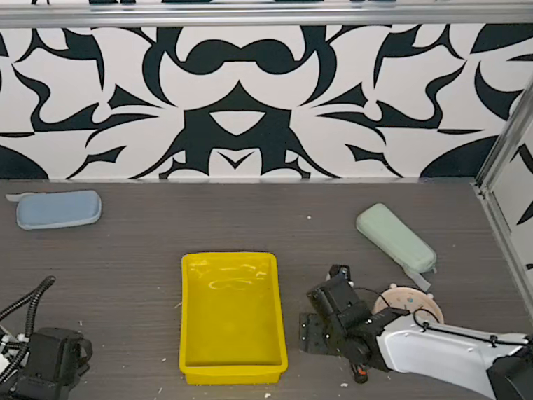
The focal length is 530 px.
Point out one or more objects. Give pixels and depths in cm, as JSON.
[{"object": "green pencil case", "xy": [408, 251], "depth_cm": 108.5}, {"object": "yellow plastic bin", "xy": [232, 329], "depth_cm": 100.4}]
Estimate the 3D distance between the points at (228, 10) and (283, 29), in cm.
11.6
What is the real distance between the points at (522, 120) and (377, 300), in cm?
51.5
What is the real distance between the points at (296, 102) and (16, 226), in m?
0.654
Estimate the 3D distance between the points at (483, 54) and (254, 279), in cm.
62.7
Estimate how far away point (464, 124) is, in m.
1.168
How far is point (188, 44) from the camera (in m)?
1.026
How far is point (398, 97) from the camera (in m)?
1.123
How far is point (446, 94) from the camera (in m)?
1.111
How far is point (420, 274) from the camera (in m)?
1.043
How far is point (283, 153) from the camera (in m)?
1.226
